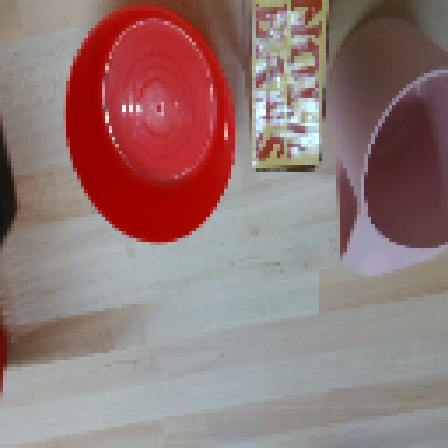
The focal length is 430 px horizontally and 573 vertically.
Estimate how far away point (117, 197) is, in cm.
32.4
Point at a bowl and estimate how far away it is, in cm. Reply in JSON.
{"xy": [152, 120], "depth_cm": 33.0}
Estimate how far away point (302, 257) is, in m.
0.378
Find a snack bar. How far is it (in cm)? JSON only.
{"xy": [292, 85], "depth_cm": 20.3}
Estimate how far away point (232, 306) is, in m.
0.396
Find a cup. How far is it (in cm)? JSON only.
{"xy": [397, 148], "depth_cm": 31.9}
